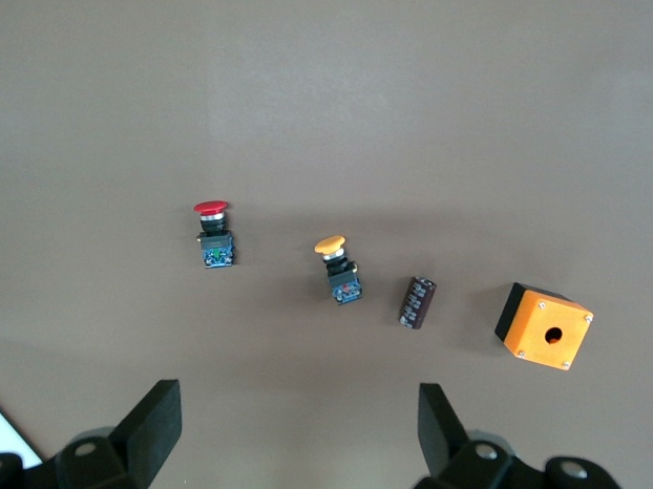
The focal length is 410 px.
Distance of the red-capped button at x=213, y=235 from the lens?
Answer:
0.489 m
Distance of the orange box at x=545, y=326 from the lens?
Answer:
0.474 m
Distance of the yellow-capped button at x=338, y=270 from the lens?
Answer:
0.499 m
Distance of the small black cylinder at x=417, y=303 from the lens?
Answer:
0.507 m
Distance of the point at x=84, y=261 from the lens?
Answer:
0.524 m
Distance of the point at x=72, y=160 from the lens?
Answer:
0.494 m
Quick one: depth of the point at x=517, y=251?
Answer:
0.518 m
